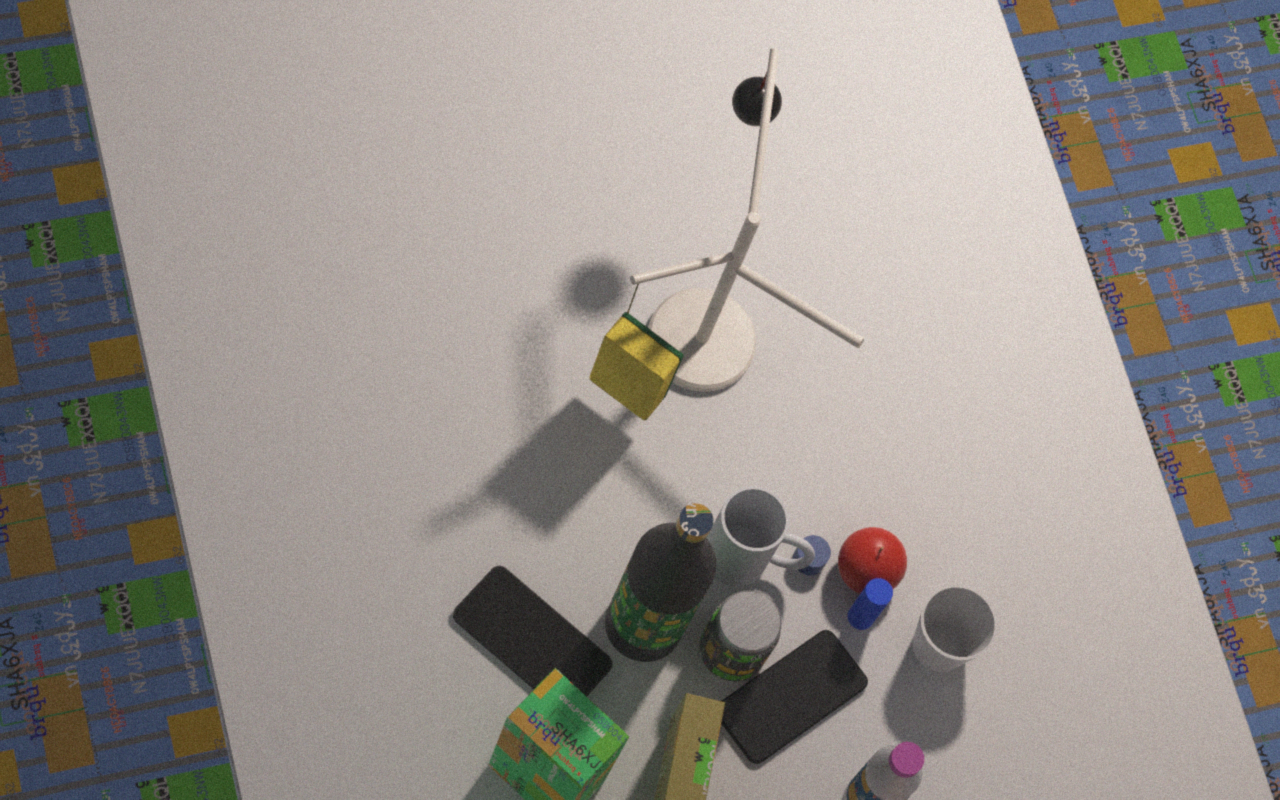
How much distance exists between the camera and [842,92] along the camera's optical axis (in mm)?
2910

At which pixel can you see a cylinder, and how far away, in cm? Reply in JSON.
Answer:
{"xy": [820, 555], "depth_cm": 268.3}

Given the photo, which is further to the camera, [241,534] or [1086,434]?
[1086,434]

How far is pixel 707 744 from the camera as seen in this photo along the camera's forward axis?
252.7 centimetres

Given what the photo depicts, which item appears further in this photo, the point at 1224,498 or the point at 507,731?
the point at 1224,498

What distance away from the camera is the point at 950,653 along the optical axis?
8.818ft

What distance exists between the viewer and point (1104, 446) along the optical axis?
110.28 inches

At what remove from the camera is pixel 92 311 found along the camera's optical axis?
11.828 feet

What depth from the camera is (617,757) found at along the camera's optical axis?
8.201ft

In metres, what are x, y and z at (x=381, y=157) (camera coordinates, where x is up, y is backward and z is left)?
(0.246, -2.801, 0.262)

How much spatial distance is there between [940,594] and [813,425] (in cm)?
23.2

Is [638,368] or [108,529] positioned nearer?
[638,368]

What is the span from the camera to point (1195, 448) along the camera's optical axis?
12.373 ft

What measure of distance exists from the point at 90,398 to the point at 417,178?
3.047 ft

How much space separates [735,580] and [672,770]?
9.19 inches

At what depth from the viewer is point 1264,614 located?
3.694 meters

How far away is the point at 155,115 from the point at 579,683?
721mm

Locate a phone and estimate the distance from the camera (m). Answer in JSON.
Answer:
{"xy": [529, 633], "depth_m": 2.627}

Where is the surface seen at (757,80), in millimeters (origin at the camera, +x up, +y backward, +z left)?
(302, -2613, -111)
